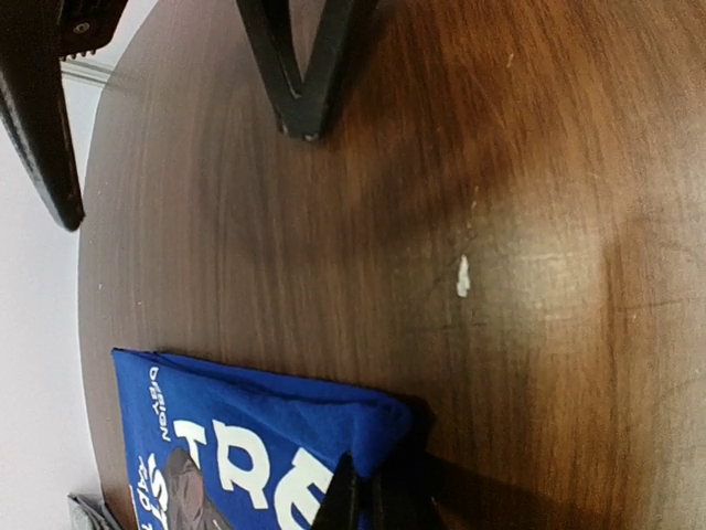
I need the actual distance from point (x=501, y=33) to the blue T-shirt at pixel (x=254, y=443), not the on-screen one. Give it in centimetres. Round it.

Approximately 14 centimetres

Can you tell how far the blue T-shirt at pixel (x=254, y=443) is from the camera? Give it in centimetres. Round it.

Approximately 11 centimetres

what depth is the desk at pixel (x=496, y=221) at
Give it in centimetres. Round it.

Approximately 8 centimetres

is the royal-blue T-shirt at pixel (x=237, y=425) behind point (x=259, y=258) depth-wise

No

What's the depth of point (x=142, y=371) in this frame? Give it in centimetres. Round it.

Approximately 16 centimetres

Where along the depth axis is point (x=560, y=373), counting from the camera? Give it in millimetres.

Approximately 73 millimetres

